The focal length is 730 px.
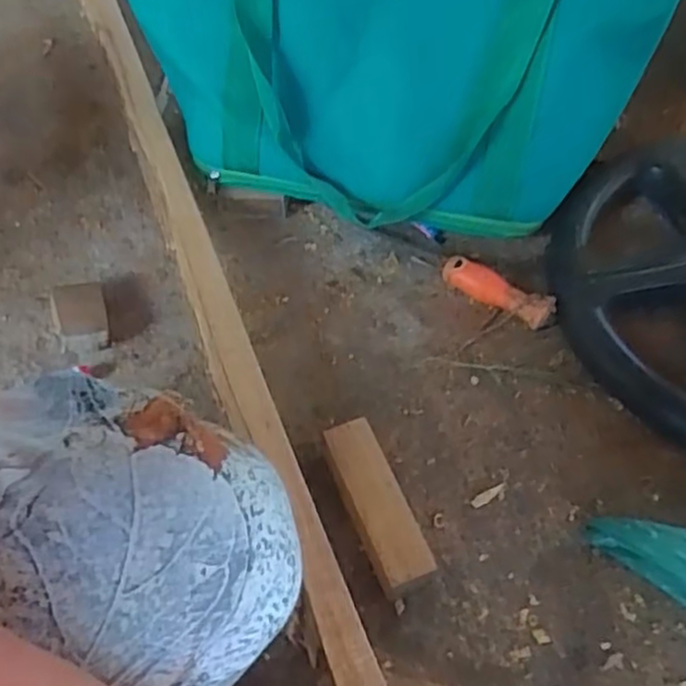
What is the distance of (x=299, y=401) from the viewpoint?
25.55 inches

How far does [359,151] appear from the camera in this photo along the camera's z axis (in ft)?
2.391

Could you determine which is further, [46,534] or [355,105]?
[355,105]

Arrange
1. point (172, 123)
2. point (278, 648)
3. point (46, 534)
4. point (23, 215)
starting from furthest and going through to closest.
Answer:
point (172, 123)
point (23, 215)
point (278, 648)
point (46, 534)

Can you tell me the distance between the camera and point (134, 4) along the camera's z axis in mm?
713

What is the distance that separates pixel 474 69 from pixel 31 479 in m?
0.569

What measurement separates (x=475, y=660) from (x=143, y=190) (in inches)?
22.29

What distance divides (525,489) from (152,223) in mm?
461

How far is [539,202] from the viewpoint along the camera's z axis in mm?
751

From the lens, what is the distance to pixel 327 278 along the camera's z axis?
74.2 cm

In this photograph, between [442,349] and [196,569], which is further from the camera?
[442,349]

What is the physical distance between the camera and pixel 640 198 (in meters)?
0.810

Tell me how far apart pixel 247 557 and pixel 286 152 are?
1.721ft

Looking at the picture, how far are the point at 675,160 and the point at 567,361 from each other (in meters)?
0.274

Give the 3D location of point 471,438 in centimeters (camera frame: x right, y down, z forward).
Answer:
(11.2, 8.3, 63.6)

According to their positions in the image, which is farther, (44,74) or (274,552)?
(44,74)

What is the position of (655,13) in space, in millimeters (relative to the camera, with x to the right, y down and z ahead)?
(275, -289, 651)

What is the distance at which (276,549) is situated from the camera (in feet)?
0.952

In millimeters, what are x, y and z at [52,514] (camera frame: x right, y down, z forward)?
(-105, 62, 265)

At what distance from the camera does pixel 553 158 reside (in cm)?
73.1

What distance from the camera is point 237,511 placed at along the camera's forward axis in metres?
0.282

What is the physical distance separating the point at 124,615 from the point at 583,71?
60.8 cm

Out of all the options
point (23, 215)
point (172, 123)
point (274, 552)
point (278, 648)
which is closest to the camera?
point (274, 552)
